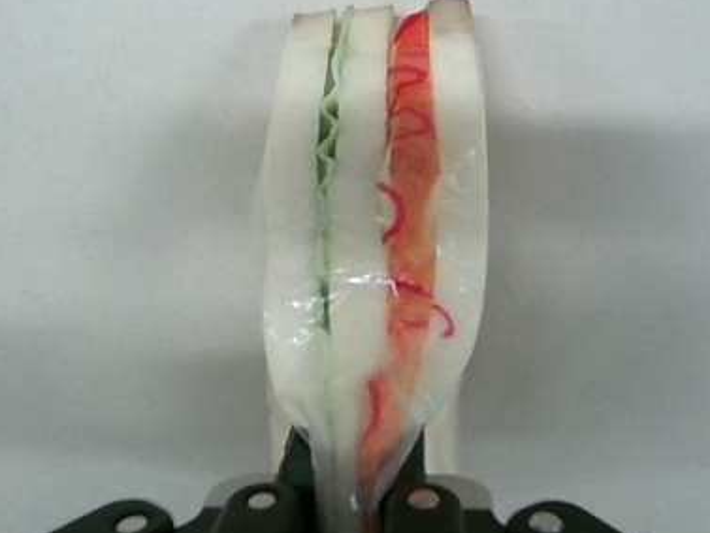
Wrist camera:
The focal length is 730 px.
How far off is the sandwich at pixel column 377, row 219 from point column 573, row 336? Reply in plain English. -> The vector from point column 573, row 336 to the sandwich at pixel column 377, row 219 has a length of 4.3 inches.
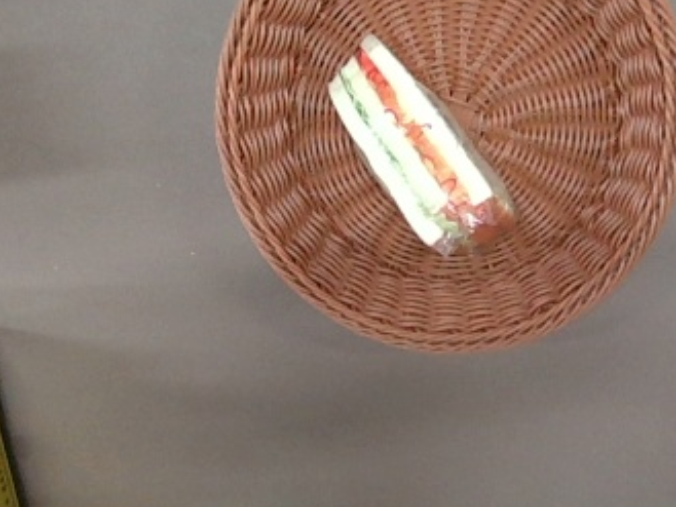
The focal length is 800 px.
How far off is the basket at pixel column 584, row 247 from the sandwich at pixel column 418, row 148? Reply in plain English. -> The vector from the sandwich at pixel column 418, row 148 to the basket at pixel column 584, row 247 has a length of 5.7 inches.
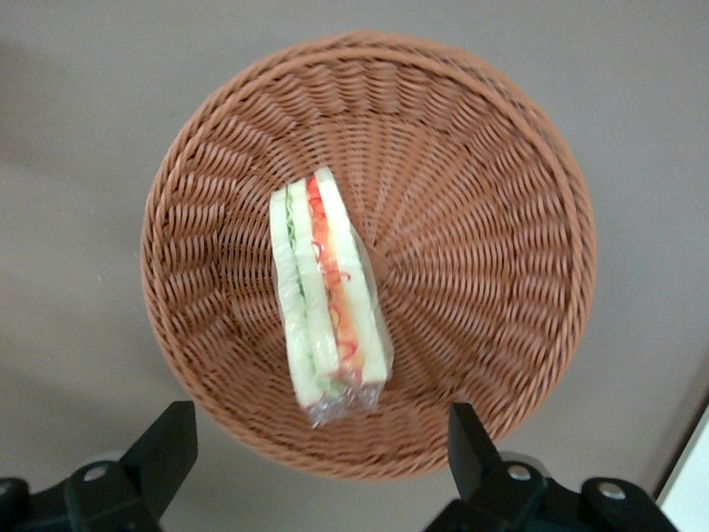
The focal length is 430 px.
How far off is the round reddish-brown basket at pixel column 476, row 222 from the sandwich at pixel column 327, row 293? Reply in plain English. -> The vector from the sandwich at pixel column 327, row 293 to the round reddish-brown basket at pixel column 476, row 222 has a length of 5.3 inches.
